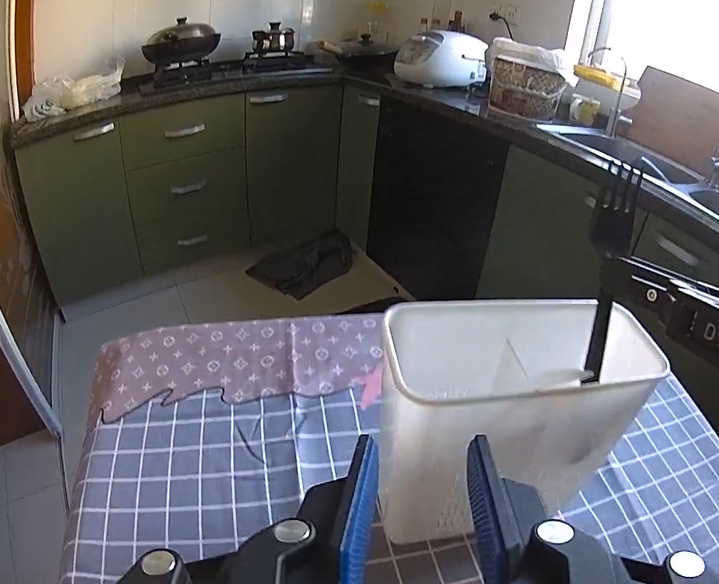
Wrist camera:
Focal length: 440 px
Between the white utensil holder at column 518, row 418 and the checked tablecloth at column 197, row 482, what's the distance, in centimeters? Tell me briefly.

Looks like 24.2 cm.

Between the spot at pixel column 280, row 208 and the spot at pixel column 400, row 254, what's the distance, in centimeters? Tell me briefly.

Looks like 57.1 cm.

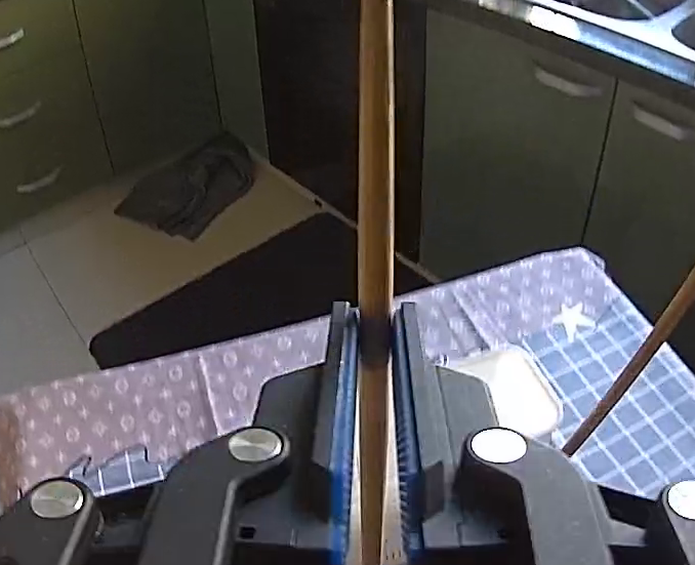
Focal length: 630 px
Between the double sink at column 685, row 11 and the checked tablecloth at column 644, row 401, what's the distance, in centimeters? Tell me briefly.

Looks like 80.4 cm.

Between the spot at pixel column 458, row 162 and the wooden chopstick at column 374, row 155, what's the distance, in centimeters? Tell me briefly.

Looks like 115.7 cm.

